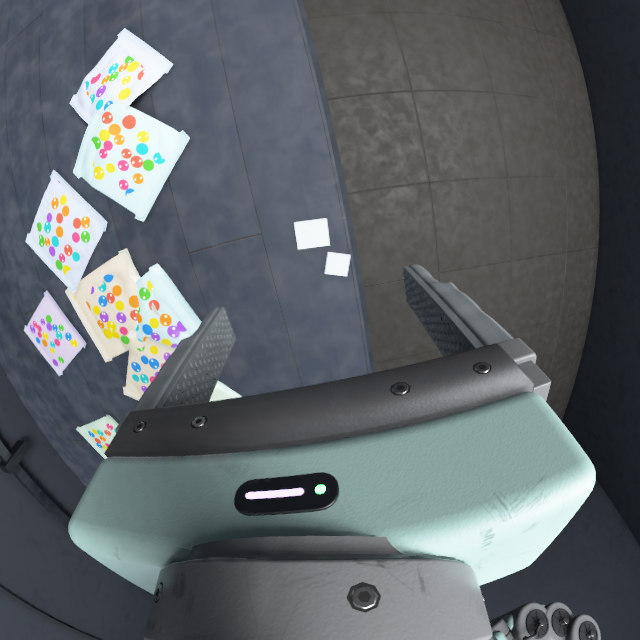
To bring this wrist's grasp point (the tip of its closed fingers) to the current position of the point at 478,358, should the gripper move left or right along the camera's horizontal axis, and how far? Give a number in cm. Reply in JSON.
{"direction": "right", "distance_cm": 4.2}

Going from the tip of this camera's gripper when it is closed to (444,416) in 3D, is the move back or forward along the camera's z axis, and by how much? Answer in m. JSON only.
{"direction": "back", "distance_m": 0.128}

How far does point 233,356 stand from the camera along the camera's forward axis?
0.519 metres

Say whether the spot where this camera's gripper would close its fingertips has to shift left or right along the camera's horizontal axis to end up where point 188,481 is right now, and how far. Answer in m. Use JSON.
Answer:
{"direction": "left", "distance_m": 0.024}

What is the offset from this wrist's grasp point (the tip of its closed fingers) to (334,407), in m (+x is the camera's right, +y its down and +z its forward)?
(0.006, 0.029, -0.118)

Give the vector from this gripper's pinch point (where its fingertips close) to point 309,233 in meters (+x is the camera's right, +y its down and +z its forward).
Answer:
(-0.012, -0.115, 0.249)

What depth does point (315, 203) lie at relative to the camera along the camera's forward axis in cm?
41.9

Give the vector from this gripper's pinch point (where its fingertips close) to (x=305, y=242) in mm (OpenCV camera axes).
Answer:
(-18, -103, 254)

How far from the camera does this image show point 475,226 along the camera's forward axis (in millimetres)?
1208

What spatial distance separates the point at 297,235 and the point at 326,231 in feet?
0.139

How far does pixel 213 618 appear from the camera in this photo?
23 millimetres

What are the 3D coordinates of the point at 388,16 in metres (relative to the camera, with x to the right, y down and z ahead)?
(0.284, -1.257, 0.813)

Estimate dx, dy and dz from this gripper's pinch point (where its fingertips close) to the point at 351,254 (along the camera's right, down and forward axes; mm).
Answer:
(50, -88, 267)

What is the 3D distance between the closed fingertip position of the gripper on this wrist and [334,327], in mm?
318

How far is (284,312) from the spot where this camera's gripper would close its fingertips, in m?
0.307

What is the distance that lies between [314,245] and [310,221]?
3.6cm

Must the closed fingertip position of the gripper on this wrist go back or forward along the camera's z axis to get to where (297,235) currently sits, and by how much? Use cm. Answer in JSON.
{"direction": "forward", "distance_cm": 25.0}

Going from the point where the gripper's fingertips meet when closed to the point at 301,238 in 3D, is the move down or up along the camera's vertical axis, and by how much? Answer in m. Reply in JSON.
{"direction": "up", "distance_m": 0.109}

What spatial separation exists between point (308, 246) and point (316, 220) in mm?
40

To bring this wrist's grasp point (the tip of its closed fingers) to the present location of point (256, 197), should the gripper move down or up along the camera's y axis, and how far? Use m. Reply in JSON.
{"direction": "up", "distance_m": 0.166}
